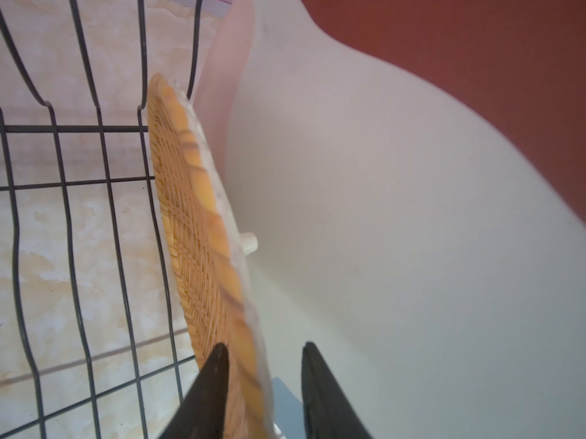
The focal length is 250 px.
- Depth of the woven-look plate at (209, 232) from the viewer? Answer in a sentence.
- The camera depth at the woven-look plate is 8.3 cm.
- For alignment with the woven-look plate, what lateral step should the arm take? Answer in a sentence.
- Compared with the fingertips, the woven-look plate sits off to the side by 1.7 cm to the left.
